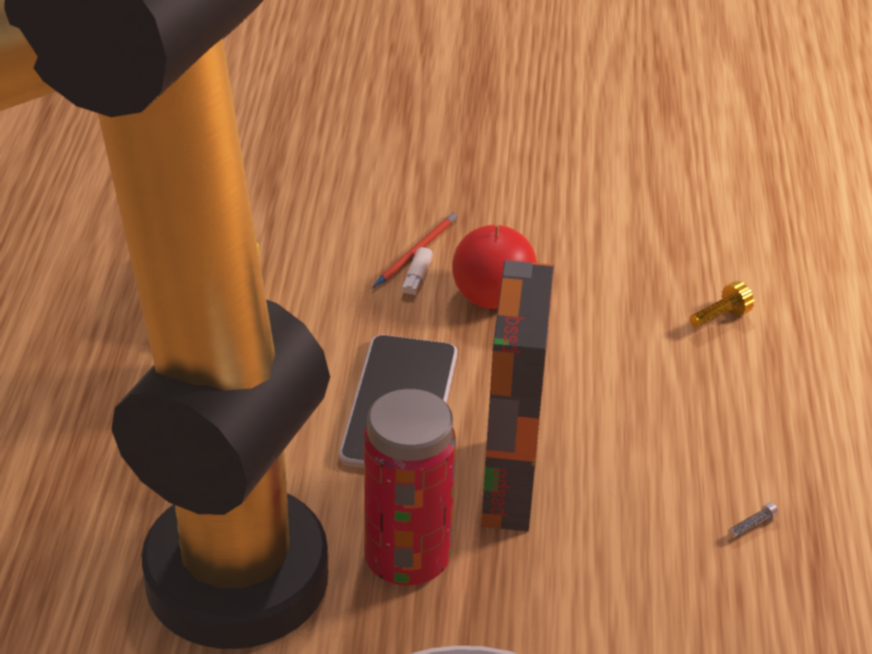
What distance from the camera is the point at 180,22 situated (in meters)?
0.833

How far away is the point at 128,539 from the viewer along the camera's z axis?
1200mm

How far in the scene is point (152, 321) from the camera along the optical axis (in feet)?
3.236

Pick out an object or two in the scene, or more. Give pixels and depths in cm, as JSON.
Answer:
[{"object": "box", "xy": [516, 393], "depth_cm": 112.6}, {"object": "pen", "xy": [414, 249], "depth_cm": 145.3}]

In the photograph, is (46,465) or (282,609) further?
(46,465)

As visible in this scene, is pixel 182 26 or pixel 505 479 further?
pixel 505 479

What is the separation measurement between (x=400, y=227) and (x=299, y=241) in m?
0.092

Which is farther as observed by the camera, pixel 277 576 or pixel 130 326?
pixel 130 326

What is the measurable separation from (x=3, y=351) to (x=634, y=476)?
520mm

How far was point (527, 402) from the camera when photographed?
1.130m

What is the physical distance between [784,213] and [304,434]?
0.517 metres

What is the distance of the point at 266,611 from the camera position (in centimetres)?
111.0

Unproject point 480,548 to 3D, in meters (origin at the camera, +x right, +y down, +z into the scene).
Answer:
(0.032, 0.161, 1.202)

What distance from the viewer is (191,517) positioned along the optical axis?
1086 mm

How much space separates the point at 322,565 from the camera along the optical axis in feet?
3.751

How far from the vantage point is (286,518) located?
1.128 metres

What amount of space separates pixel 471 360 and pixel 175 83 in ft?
1.743

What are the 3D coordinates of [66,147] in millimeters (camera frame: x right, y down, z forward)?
(-350, -170, 1568)
